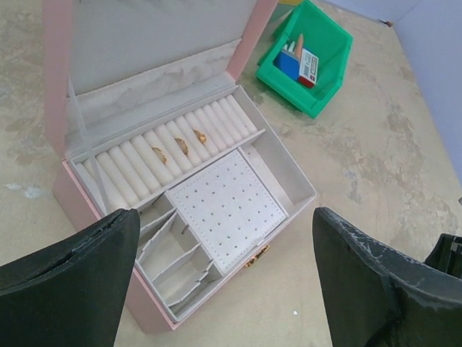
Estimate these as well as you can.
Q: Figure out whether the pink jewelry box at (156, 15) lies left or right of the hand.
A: left
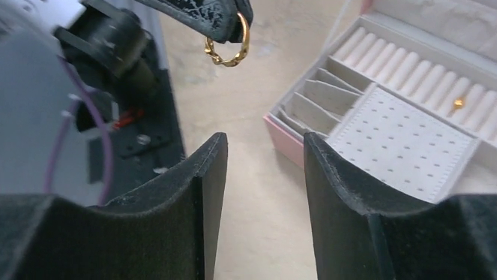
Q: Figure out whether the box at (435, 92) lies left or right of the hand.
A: right
